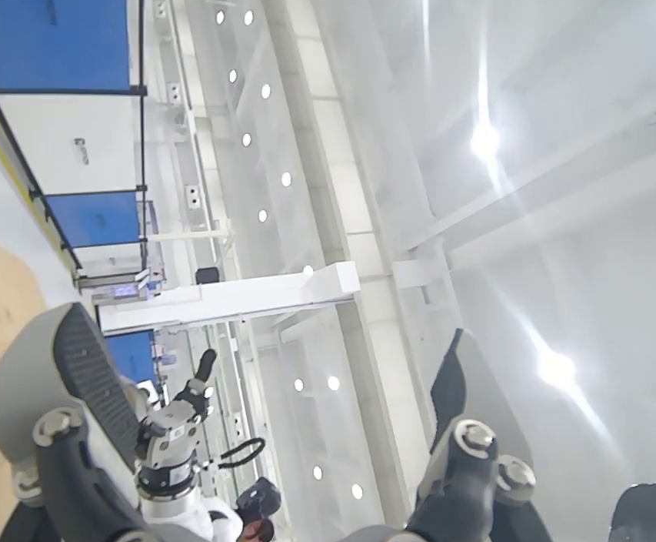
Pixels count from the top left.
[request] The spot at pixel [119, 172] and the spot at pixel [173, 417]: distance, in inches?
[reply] I get 149.3 in.
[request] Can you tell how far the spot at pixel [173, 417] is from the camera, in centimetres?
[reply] I'd estimate 36.8 cm.
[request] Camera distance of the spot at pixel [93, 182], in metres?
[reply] Maybe 3.485 m.
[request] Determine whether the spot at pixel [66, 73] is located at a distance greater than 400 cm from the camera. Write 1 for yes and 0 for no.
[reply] 0
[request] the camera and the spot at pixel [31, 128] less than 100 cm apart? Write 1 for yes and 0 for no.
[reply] 0
